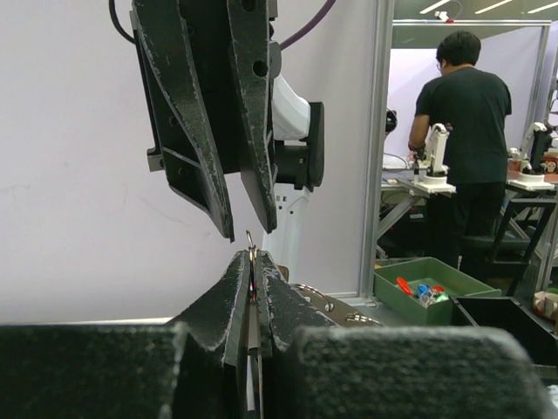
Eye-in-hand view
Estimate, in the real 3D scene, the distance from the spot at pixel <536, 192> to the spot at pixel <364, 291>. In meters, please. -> 1.57 m
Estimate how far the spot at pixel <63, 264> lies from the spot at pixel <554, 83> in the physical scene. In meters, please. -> 2.87 m
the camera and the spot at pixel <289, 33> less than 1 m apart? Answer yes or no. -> yes
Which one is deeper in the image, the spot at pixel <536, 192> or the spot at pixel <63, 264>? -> the spot at pixel <536, 192>
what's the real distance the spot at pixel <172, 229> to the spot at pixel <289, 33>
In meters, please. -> 0.47 m
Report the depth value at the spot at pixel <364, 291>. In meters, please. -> 0.90 m
